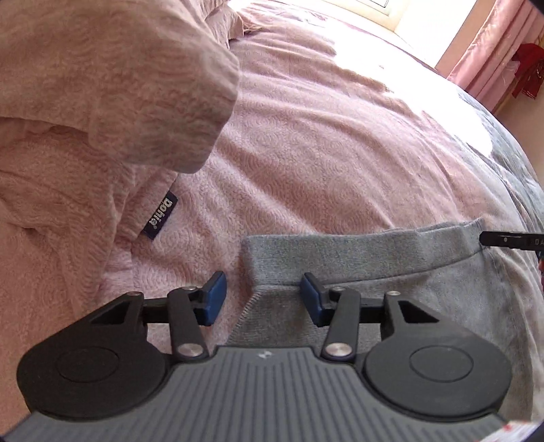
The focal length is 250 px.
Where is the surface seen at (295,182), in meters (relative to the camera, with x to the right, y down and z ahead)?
(0.026, -0.027, 0.210)

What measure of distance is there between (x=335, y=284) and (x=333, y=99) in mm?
244

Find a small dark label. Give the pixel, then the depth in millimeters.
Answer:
(159, 216), 161 millimeters

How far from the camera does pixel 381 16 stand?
4.738ft

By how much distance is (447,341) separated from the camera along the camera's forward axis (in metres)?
0.053

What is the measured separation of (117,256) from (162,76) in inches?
4.19

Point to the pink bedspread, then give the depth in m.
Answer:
(322, 142), 0.239 m

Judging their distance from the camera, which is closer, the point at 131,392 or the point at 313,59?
the point at 131,392

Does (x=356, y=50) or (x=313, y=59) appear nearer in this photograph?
(x=313, y=59)

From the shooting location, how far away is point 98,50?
6.9 centimetres

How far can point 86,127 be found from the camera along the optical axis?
3.27 inches

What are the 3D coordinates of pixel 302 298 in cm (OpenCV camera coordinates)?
(2.1, 4.6, 13.5)

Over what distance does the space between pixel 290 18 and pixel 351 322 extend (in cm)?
59.9

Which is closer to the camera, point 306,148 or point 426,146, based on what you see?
point 306,148

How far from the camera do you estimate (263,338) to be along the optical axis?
12.9 cm

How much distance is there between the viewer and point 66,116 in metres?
0.082

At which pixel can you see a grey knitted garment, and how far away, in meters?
(374, 258), 0.179 meters

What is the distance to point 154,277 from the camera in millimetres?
143

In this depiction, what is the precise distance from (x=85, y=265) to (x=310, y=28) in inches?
21.80

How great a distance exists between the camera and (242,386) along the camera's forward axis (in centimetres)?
4.8
